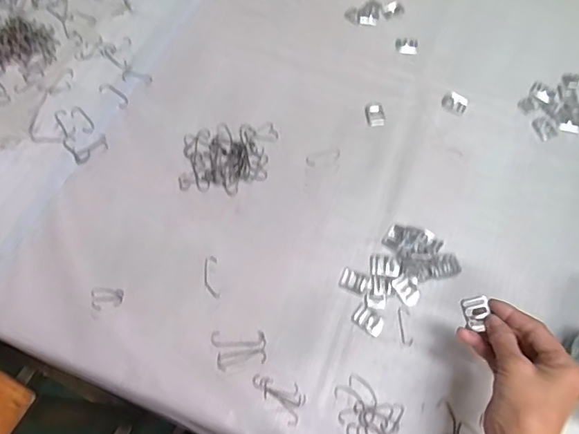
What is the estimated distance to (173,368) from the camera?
453 mm

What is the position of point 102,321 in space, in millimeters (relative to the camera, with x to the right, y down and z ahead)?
(-193, 107, 470)

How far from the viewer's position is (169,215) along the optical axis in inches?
20.48

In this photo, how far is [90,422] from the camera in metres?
1.00

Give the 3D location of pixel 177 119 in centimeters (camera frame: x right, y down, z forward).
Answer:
(-14.2, -12.4, 57.7)

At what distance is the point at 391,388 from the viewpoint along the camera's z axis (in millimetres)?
445

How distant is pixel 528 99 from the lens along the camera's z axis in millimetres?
610

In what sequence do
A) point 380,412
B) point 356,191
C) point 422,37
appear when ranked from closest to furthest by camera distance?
point 380,412, point 356,191, point 422,37

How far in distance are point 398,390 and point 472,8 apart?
57.2 cm

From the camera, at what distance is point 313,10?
2.229 ft

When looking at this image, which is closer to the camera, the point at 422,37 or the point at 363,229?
the point at 363,229

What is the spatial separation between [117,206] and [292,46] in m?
0.33

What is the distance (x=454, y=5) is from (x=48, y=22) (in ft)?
1.97

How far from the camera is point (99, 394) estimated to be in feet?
3.30

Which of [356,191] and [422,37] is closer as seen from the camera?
[356,191]

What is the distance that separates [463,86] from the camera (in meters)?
0.62

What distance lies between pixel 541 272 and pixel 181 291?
0.39m

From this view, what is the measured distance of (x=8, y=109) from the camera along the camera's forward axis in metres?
0.58

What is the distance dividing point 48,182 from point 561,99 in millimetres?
658

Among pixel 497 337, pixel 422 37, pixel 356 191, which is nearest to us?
pixel 497 337

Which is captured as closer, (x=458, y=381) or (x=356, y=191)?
(x=458, y=381)

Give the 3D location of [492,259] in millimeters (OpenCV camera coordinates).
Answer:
(226, 47, 509)

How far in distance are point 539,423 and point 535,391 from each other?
22mm
